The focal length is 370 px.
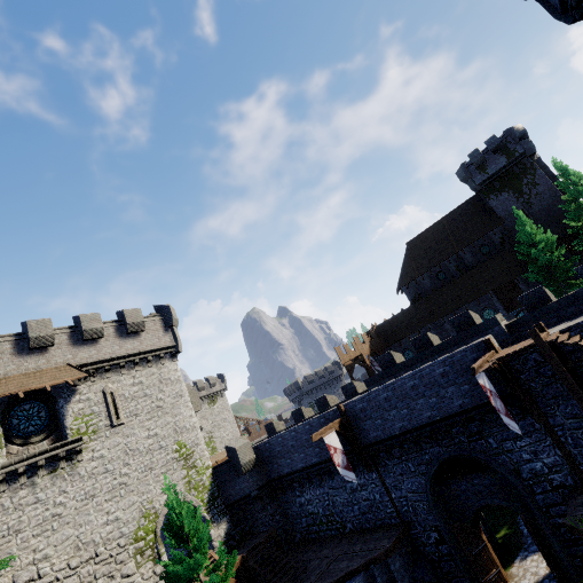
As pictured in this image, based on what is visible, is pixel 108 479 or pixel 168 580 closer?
pixel 168 580

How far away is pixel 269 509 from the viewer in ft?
91.2

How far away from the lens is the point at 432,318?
4430 centimetres

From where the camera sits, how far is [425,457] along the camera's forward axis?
20.8 meters

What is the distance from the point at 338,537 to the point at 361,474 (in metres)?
4.59

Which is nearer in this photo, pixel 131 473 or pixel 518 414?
pixel 518 414

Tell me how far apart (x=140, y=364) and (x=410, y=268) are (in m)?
36.0

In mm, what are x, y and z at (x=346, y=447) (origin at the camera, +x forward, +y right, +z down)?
(23529, 3444, 9504)

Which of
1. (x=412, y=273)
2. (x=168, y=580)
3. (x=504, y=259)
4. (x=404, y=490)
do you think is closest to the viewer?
(x=168, y=580)

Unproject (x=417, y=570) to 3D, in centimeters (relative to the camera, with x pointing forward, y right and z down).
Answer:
(2066, 672, 1468)

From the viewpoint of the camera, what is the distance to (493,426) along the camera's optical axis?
18.3 m

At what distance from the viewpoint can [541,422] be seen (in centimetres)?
1641

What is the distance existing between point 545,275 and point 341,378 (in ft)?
172

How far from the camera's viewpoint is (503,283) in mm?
38772

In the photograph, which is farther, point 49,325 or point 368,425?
point 49,325

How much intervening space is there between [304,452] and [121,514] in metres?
11.4

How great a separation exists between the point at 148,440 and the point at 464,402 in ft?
65.1

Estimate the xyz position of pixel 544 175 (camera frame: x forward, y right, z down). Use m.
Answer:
(38.18, 27.29, -12.57)

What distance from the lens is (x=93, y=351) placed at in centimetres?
2549

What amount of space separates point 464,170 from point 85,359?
42.9 m

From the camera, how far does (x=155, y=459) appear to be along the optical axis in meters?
25.2

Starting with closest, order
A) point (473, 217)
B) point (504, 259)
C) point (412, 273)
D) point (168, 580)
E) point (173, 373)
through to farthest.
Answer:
point (168, 580)
point (173, 373)
point (504, 259)
point (473, 217)
point (412, 273)

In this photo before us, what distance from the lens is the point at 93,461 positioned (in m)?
22.9
